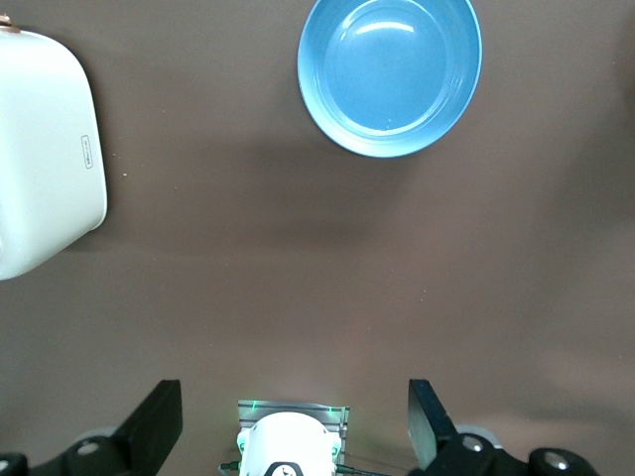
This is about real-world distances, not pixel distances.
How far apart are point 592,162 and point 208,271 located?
1.741 feet

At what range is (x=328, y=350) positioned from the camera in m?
0.616

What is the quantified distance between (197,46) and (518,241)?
478 millimetres

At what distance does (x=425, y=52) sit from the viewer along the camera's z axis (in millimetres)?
423

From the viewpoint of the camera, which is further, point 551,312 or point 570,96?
point 551,312

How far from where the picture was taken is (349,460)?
73.3 centimetres

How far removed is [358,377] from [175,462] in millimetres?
416

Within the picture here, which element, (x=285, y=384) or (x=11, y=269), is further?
(x=285, y=384)

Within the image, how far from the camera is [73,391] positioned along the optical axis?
66.3cm

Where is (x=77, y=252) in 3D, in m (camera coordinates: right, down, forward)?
(-0.347, 0.014, 0.543)

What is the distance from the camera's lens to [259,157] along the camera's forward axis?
19.01 inches

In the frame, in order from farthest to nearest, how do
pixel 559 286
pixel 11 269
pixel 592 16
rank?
pixel 559 286 → pixel 592 16 → pixel 11 269

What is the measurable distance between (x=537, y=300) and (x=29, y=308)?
2.541 ft

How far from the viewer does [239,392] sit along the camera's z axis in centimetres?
65.9

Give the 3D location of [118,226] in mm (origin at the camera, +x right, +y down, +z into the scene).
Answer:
(-279, -22, 526)

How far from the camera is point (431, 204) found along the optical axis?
50.8 cm

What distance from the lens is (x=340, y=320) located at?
1.938 ft

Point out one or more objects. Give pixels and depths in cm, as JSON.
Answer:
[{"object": "white toaster", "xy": [40, 149], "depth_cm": 36.3}, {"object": "blue plate", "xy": [389, 74], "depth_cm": 43.5}]
